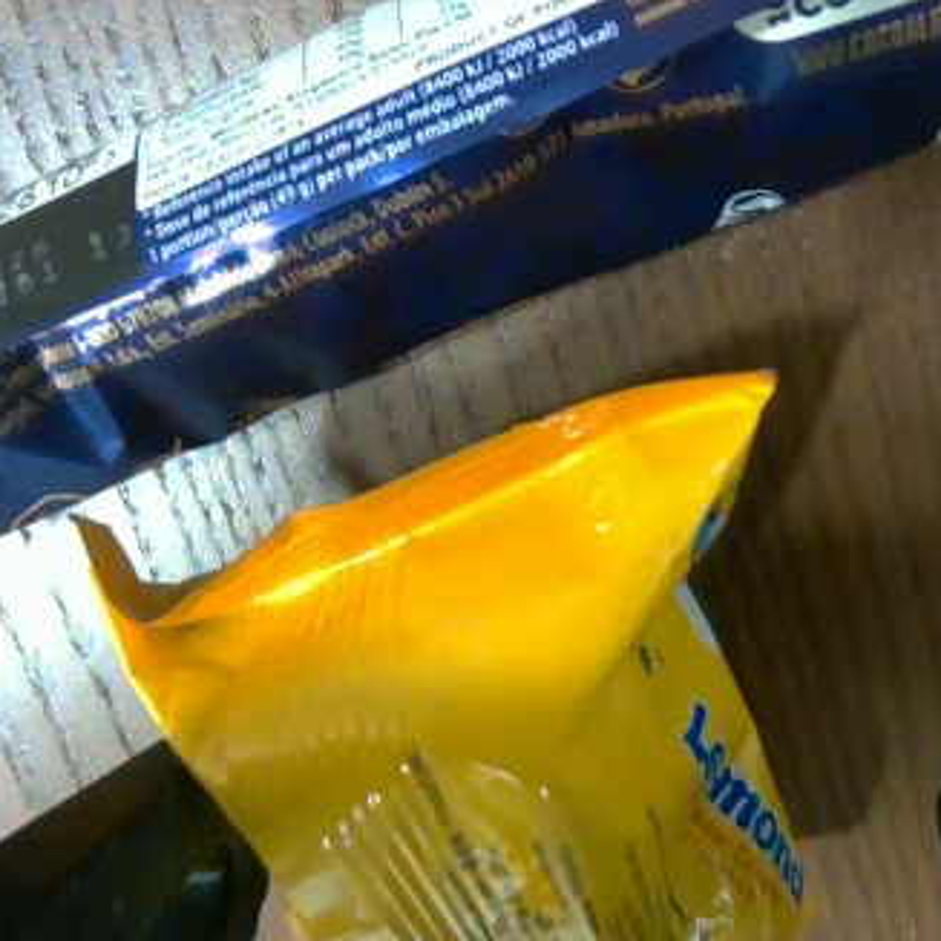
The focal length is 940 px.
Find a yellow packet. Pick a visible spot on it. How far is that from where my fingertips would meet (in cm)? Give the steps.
Where the fingertips would meet: pixel (592, 755), depth: about 9.5 cm
Yellow packet: pixel (438, 686), depth: about 7.4 cm
Ahead = object depth - fingertip depth = 7.4 - 9.5 = -2.1 cm
Right of the fingertips: about -1.2 cm
Down from the fingertips: about -1.3 cm
Straight-line distance = sqrt(ahead^2 + right^2 + down^2) = sqrt((-2.1)^2 + (-1.2)^2 + (-1.3)^2) = 2.7 cm
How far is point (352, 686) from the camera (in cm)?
7.4
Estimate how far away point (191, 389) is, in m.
0.09
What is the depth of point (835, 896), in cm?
12.3
